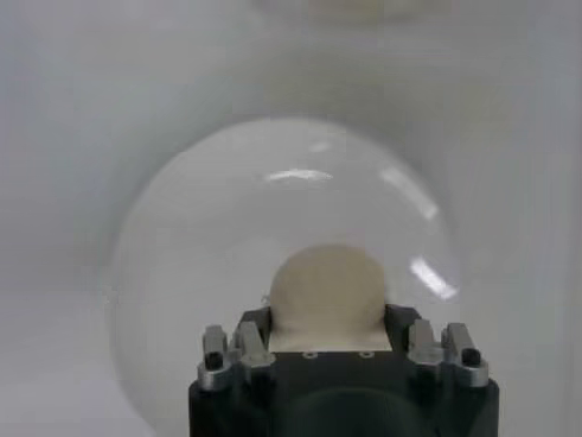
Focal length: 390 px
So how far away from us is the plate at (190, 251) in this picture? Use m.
The plate at (190, 251) sits about 0.339 m away.

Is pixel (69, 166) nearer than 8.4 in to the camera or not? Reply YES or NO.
NO

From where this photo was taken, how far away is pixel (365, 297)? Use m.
0.222 m or so.

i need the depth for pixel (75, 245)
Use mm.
Approximately 330 mm.

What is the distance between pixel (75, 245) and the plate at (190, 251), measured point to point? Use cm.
It's about 9.3 cm.

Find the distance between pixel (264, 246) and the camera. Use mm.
It's 352 mm away.

